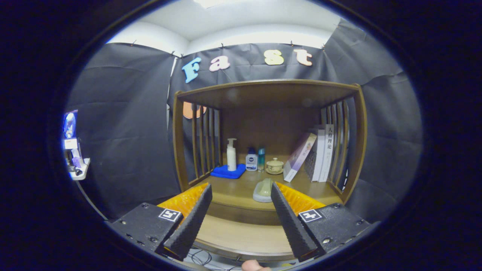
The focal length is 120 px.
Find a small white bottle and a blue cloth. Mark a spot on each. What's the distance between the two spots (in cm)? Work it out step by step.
Small white bottle: at (231, 151), depth ≈ 59.5 cm
Blue cloth: at (220, 172), depth ≈ 53.4 cm
Difference in the image plane ≈ 12.1 cm
Depth difference = 59.5 - 53.4 = 6.1 cm
Total distance = √(difference in the image plane² + depth difference²) = √(12.1² + 6.1²) = 13.6 cm
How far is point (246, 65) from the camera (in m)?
0.97
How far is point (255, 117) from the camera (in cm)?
62.5
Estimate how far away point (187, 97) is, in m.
0.35
